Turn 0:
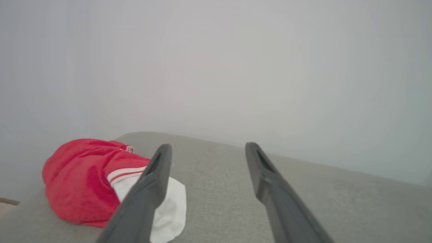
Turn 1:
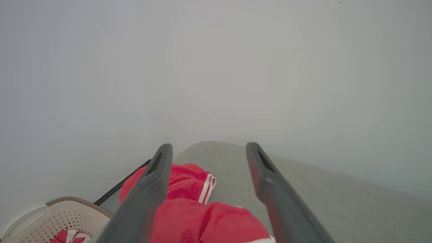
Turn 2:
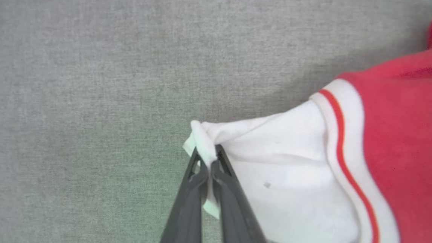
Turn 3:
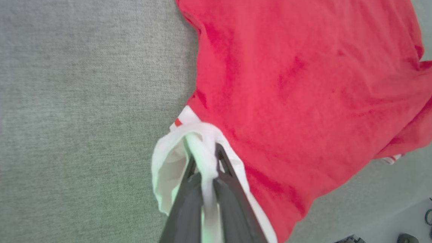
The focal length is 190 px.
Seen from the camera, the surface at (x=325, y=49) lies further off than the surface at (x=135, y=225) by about three centimetres.
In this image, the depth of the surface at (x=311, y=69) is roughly fifteen centimetres.
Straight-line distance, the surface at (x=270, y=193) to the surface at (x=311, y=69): ten centimetres.
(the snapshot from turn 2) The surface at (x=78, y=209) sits twelve centimetres from the camera.
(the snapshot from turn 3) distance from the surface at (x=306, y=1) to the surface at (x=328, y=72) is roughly six centimetres
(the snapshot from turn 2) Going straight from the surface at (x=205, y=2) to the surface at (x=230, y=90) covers six centimetres.
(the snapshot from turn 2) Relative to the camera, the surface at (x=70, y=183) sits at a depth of twelve centimetres.
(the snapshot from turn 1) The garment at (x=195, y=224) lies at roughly nineteen centimetres from the camera.
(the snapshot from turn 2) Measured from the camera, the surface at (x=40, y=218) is twelve centimetres away.
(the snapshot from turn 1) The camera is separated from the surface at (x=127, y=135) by seventy-two centimetres.
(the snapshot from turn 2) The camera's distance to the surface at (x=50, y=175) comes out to twelve centimetres.
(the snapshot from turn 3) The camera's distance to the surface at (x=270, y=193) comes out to thirteen centimetres.
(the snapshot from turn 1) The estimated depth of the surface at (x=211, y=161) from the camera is forty-two centimetres.
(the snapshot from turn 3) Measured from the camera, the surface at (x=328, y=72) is fifteen centimetres away.
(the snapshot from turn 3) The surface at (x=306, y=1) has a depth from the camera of fifteen centimetres.
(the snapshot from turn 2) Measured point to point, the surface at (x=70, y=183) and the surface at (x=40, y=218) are four centimetres apart.
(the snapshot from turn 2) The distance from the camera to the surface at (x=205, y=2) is twelve centimetres.
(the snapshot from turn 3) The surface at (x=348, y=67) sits sixteen centimetres from the camera.
